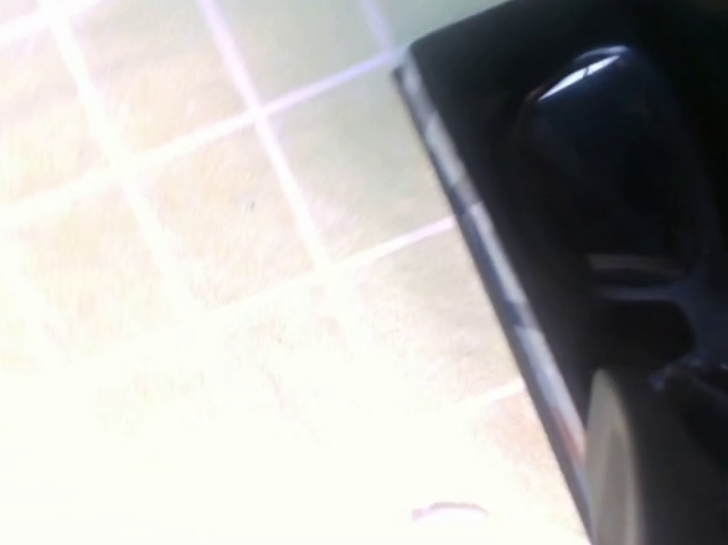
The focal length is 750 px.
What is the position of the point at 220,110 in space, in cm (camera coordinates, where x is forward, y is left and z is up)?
(21.2, 4.0, 4.5)

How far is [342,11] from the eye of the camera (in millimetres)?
211

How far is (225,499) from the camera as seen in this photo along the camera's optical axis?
8.15 inches

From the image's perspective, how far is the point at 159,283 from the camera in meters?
0.21

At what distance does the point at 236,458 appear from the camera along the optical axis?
0.21 metres

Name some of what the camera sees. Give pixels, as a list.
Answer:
- dark lens [604, 138]
- case wall [474, 224]

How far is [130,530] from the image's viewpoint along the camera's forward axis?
8.20 inches

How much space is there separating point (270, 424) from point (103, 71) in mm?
110

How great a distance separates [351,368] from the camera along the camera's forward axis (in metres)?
0.20

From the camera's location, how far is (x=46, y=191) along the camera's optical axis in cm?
21.2

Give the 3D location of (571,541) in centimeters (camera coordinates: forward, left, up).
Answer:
(20.4, -5.6, -7.4)

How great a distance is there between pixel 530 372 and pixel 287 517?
77 millimetres

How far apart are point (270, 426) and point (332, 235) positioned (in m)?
0.06

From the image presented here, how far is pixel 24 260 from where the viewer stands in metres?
0.21

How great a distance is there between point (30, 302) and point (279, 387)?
73mm
